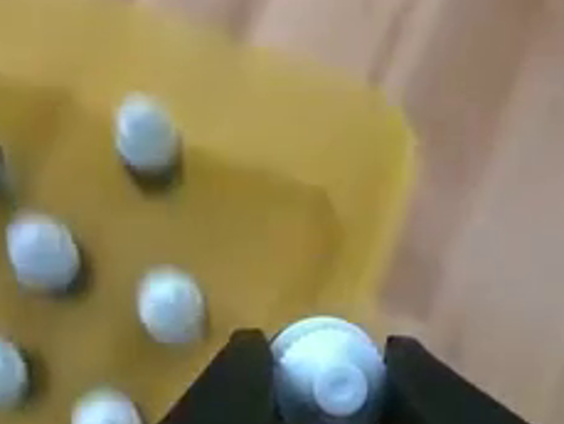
The scene depth at the whitish ribbed cap at (331, 383) is 3.8 in.
The whitish ribbed cap at (331, 383) and the spot at (464, 274) are 6.7 in apart.
The spot at (343, 181) has a depth from the camera of 10.4 in.
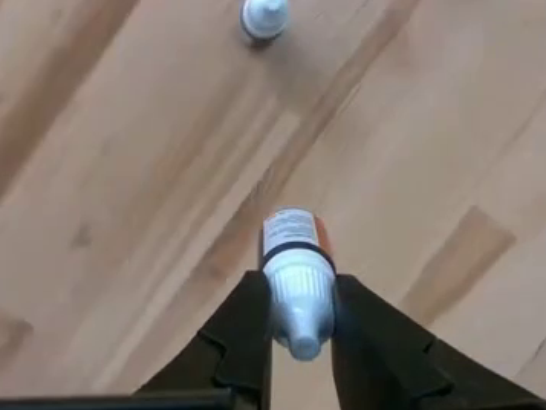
The scene depth at the small food coloring bottle at (294, 234) is 4.6 in.
The small food coloring bottle at (294, 234) and the spot at (352, 294) are 1.0 in apart.
The spot at (429, 265) has a depth from the camera of 9.9 in.
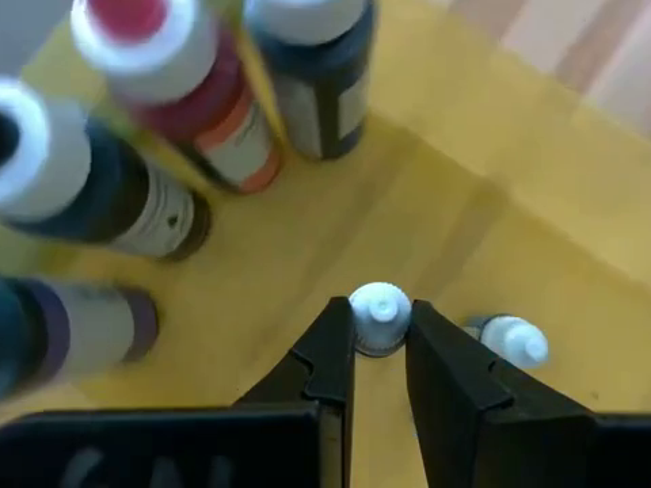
The scene depth at the white cap at (77, 178) is 4.1 in.
The white cap at (77, 178) and the spot at (395, 250) are 4.6 in apart.
The spot at (52, 164) has a depth from the camera of 3.8 in.
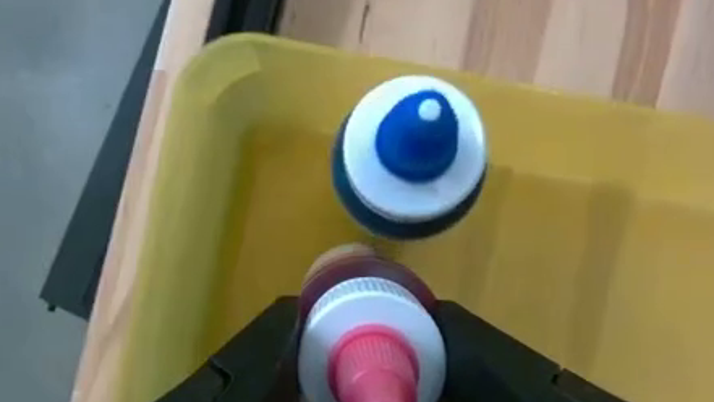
The scene depth at the spot at (297, 86) is 6.4 in.
The red-capped bottle at (373, 365) and the yellow tray at (651, 265) are 5.9 in apart.
The spot at (567, 329) has a depth from the camera of 7.4 in.
